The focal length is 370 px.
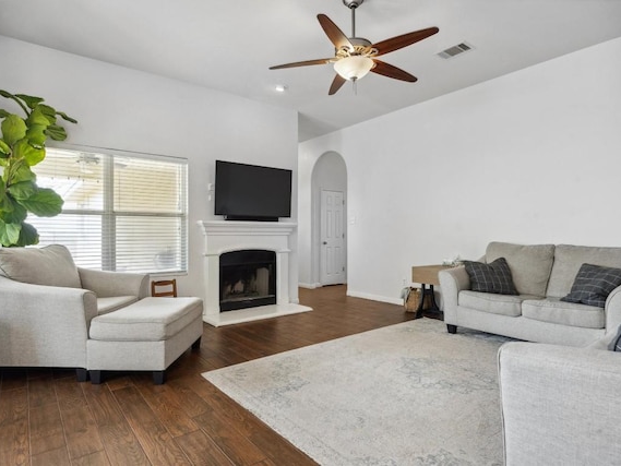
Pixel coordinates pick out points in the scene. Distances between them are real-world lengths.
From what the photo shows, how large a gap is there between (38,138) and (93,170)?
2.40 feet

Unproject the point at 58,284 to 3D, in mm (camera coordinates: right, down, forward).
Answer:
(-2068, 420, 2995)

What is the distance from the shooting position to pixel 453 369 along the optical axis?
9.57ft

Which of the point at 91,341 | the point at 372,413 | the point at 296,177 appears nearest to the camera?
the point at 372,413

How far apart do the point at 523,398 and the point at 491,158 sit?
13.3 feet

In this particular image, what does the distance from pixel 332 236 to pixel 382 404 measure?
5.69 m

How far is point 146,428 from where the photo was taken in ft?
6.62

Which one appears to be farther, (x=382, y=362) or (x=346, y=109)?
(x=346, y=109)

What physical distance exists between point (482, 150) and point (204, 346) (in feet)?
13.1

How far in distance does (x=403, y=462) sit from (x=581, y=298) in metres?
2.39

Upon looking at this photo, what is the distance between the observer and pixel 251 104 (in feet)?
17.0

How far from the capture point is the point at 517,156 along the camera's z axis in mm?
4403

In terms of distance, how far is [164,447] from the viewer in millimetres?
1834

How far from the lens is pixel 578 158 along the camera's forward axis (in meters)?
3.95

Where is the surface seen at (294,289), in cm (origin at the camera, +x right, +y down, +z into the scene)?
(-25, 86, 560)

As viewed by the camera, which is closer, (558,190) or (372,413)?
(372,413)

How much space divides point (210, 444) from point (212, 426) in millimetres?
187

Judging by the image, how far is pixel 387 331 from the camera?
407 centimetres

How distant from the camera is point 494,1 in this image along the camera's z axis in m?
3.01

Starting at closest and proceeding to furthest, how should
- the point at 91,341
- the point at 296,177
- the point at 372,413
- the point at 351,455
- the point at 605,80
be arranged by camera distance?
the point at 351,455, the point at 372,413, the point at 91,341, the point at 605,80, the point at 296,177

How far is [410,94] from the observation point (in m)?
4.99

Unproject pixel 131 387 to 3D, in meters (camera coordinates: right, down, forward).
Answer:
(-1.25, 1.08, 2.56)

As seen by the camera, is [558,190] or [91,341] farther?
[558,190]
